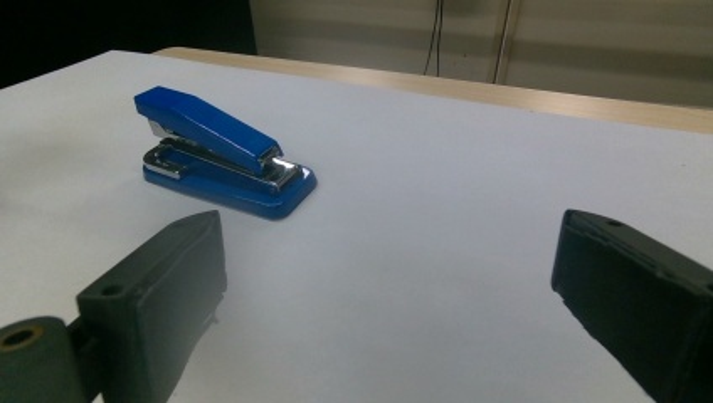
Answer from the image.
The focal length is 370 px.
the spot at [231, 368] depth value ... 160mm.
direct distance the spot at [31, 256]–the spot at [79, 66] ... 401mm.
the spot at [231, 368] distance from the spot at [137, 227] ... 127mm.
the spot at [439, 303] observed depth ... 178mm.
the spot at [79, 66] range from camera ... 501mm.
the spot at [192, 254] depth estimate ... 75mm.
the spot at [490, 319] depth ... 170mm.
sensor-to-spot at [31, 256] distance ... 221mm.
